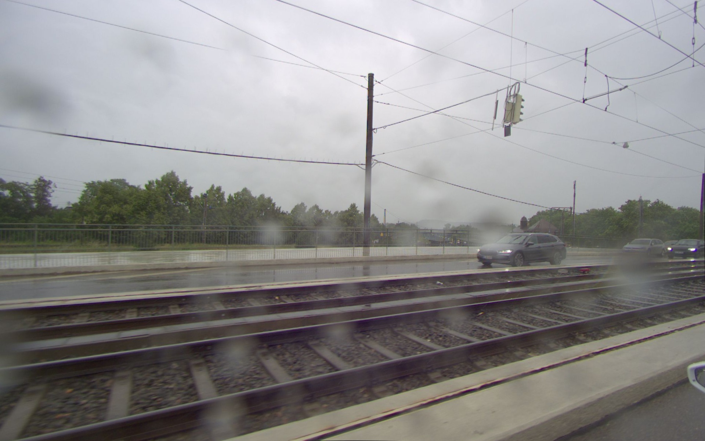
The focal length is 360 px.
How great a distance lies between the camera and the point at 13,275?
11.5m

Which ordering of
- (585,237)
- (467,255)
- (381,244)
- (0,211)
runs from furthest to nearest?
(0,211), (585,237), (381,244), (467,255)

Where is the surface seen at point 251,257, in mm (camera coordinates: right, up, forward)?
(-4388, -1375, 15330)

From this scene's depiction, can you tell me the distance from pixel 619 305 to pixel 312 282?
6.12 metres

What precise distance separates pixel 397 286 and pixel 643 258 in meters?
16.2

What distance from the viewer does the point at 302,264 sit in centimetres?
1646

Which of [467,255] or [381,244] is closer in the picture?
[467,255]

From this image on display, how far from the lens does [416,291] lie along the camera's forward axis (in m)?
7.69

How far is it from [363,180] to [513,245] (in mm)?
11089

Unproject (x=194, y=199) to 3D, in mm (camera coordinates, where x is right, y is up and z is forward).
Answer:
(-29227, 4167, 65597)

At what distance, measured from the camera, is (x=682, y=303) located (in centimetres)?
708

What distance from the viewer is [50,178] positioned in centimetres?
7020

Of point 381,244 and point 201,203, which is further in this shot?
point 201,203

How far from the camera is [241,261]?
15.1m

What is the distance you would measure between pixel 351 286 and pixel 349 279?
814mm

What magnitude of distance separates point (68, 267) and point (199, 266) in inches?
160

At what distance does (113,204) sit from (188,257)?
40.1 meters

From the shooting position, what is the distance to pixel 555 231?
113 ft

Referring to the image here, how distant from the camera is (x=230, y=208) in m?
74.6

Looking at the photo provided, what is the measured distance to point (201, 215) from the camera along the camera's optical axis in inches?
2555

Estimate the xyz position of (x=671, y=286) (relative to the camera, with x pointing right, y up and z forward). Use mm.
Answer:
(8322, -1590, 9529)

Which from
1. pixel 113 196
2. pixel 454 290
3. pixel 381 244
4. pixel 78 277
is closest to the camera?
pixel 454 290

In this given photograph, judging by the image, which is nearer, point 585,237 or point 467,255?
point 467,255
